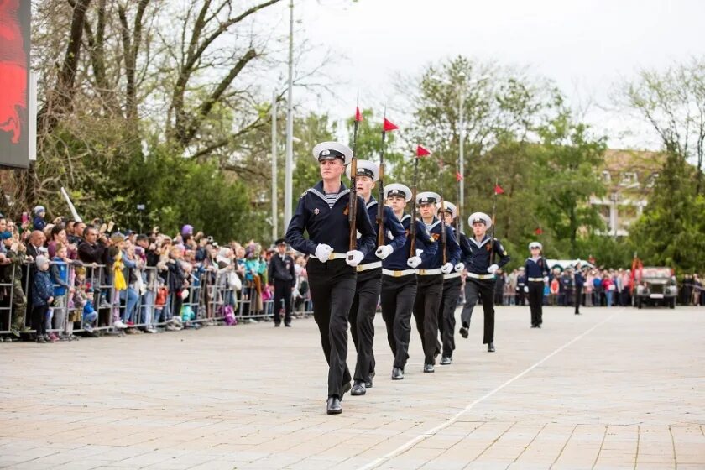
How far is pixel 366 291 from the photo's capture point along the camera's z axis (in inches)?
469

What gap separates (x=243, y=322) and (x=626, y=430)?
20.2 m

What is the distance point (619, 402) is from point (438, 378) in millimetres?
2994

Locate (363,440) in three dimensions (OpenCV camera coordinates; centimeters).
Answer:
(8, 141, 831)

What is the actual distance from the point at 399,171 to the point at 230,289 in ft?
126

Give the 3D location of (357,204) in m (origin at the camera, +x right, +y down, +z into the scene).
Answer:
(0.04, -0.27, 10.62)

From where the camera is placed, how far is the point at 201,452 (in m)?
7.64

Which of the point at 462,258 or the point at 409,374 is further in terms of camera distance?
the point at 462,258

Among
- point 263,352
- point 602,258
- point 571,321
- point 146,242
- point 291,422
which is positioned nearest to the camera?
point 291,422

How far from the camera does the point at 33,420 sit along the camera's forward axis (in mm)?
9078

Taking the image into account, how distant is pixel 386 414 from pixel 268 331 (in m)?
14.6

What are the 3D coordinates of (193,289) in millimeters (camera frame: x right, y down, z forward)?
(-3320, 1147, 25188)

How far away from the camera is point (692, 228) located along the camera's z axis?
2426 inches

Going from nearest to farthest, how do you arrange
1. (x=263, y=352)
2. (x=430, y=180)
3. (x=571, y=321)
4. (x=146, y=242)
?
1. (x=263, y=352)
2. (x=146, y=242)
3. (x=571, y=321)
4. (x=430, y=180)

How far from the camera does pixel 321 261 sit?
10.3m

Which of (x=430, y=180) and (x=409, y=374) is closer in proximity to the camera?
(x=409, y=374)

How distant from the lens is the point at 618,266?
241 feet

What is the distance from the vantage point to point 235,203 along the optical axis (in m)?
34.5

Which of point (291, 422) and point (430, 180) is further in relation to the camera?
point (430, 180)

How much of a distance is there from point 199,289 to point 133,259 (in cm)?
413

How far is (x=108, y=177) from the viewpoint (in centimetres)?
2922

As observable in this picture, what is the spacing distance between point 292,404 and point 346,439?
2094 millimetres

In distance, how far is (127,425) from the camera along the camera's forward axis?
8.90 metres
